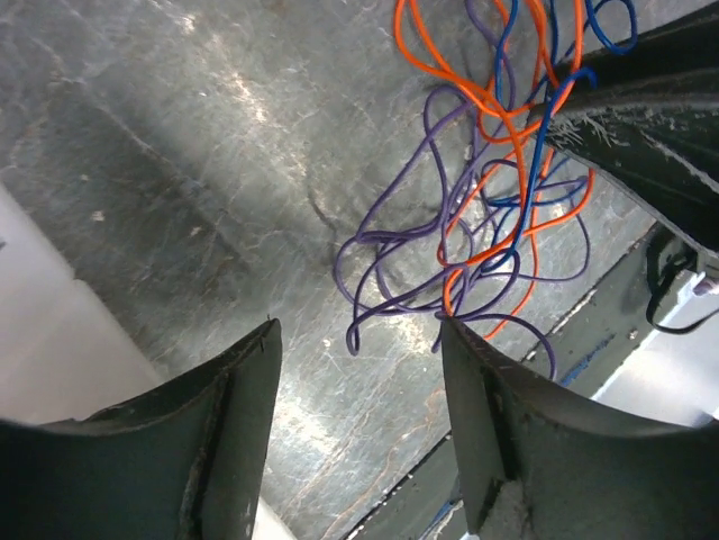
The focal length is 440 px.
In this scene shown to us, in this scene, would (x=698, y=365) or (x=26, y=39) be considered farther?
(x=698, y=365)

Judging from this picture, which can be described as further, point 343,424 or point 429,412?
point 429,412

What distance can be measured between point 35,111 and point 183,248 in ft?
0.162

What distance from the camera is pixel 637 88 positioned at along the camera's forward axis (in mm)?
135

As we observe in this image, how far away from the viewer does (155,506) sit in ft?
0.204

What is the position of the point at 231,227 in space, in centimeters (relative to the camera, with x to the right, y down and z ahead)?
(-4.3, -1.4, 14.1)

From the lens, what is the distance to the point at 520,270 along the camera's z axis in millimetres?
234

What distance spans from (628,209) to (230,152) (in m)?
0.245

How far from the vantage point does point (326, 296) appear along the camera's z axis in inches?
6.79

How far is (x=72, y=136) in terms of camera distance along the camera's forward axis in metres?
0.109

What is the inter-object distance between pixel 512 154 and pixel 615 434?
0.553 feet

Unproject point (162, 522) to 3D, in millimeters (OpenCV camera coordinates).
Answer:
(-31, 38, 66)

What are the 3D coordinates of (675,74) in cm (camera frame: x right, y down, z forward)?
(10.2, -6.5, 14.3)

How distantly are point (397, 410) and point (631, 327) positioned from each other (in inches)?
8.86

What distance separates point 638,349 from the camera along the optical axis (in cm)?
36.8

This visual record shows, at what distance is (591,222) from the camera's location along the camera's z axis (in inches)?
9.96

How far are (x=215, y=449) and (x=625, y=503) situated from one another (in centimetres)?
6.6

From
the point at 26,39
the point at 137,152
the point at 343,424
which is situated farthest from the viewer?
the point at 343,424

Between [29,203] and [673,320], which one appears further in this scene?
[673,320]

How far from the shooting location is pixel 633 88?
0.138 m

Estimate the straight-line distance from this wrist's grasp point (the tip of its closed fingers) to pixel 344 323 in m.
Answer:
0.035

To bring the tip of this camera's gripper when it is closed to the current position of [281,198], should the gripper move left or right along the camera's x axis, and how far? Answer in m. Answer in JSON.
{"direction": "left", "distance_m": 0.026}

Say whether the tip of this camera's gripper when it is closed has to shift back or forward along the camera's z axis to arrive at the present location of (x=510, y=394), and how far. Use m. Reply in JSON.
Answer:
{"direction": "back", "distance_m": 0.066}

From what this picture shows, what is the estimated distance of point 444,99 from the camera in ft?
0.537

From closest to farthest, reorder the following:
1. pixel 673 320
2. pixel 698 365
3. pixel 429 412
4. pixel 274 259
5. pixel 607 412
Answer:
pixel 607 412
pixel 274 259
pixel 429 412
pixel 673 320
pixel 698 365

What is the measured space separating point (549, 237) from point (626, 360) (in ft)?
0.647

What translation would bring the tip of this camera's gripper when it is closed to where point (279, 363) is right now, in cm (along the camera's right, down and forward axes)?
(-2.5, 1.0, -0.9)
